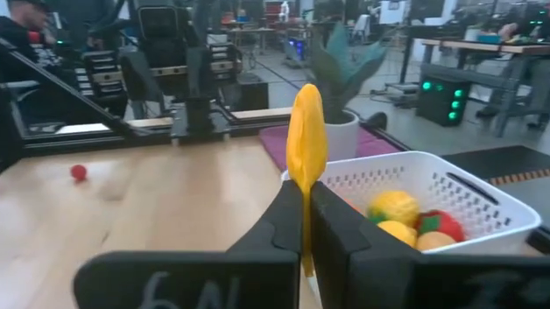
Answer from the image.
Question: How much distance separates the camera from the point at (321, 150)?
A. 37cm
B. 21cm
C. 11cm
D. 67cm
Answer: C. 11cm

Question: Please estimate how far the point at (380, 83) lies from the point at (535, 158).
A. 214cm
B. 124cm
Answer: A. 214cm

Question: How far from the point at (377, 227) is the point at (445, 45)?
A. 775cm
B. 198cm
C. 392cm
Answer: C. 392cm

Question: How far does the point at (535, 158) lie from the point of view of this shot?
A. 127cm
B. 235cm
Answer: B. 235cm

